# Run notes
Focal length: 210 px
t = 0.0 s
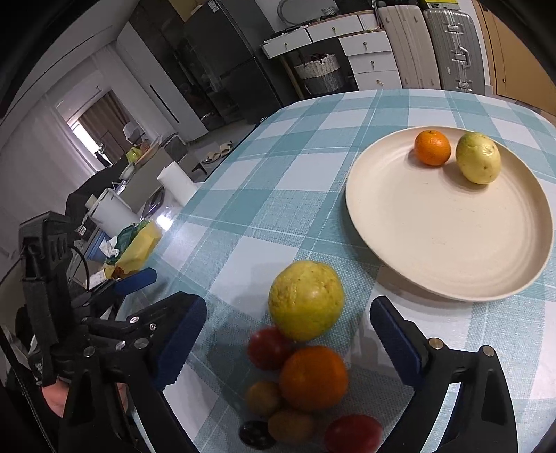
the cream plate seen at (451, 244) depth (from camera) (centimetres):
13
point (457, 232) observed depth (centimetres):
13
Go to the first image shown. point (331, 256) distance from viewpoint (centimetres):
17
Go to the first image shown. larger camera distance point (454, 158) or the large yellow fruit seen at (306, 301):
point (454, 158)
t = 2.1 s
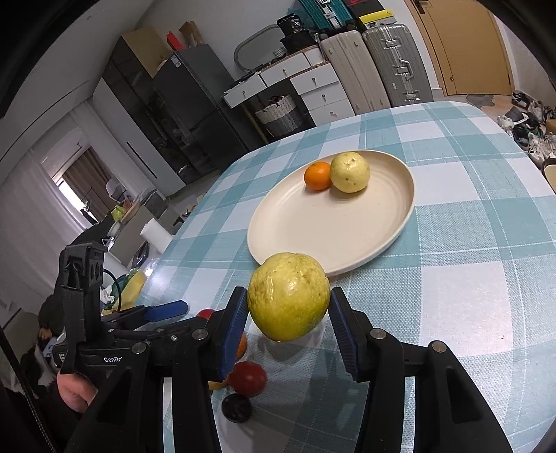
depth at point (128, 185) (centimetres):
254
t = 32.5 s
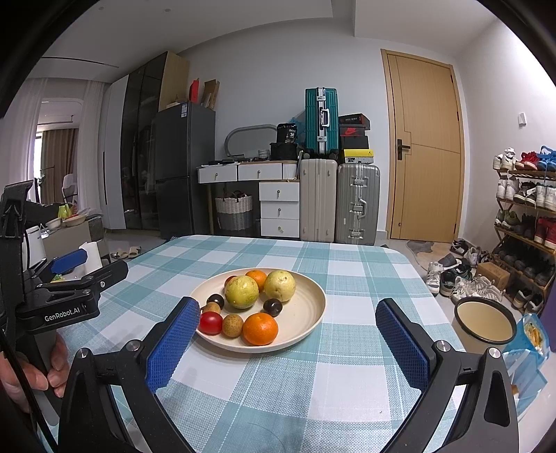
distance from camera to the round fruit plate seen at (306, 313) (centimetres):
29
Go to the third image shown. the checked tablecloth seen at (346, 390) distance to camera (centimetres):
17
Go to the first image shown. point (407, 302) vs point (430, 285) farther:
point (407, 302)
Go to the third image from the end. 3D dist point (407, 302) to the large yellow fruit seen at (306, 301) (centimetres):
7
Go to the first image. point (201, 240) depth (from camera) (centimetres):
27
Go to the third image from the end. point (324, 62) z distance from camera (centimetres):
115
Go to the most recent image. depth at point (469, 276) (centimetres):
108
